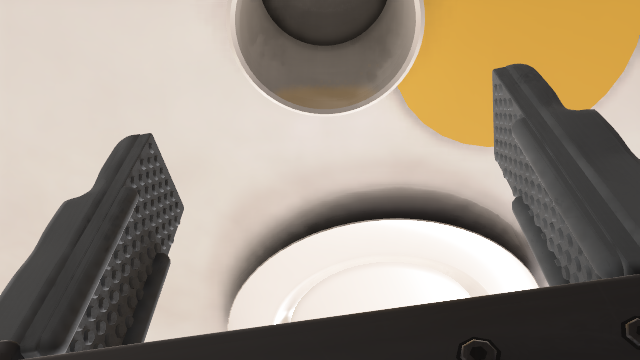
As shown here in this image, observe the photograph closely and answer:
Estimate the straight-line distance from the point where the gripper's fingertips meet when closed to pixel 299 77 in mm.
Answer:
144

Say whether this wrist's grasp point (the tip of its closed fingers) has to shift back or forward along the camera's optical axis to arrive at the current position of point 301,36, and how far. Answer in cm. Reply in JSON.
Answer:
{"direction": "forward", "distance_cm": 17.6}

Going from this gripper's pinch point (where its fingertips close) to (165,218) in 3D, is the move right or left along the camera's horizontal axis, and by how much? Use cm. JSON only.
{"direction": "left", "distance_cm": 4.5}

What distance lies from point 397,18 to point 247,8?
79 millimetres

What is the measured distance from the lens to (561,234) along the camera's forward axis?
10.5 cm

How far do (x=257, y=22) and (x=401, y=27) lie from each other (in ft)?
0.261

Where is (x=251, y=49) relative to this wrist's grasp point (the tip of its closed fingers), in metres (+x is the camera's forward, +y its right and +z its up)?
(0.113, -0.036, 0.055)

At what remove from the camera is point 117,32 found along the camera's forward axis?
1.098 ft

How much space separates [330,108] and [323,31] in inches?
3.31

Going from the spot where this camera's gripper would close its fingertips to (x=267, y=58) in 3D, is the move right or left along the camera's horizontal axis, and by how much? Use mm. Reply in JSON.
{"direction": "left", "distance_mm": 29}

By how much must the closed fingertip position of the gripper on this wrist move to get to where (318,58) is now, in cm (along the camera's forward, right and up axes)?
(16.3, -0.2, 6.2)

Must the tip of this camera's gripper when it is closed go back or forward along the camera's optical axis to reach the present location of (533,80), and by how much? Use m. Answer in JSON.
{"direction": "back", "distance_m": 0.025}

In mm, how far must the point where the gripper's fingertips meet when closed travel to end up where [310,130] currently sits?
222

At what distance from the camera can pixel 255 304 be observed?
0.449 meters

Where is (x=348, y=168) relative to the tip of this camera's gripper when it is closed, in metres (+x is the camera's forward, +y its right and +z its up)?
(0.238, 0.019, -0.002)

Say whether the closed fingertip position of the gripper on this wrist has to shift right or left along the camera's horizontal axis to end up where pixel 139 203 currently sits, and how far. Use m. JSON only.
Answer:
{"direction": "left", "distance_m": 0.048}

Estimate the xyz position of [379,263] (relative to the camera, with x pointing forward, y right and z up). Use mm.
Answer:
(437, 49, -69)

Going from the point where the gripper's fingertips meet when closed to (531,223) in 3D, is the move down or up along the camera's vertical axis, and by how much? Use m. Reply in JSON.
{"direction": "down", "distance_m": 0.020}

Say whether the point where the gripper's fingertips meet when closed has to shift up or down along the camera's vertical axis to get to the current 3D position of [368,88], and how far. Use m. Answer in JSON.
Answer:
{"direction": "up", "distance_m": 0.036}

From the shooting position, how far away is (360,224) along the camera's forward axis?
39.8 cm
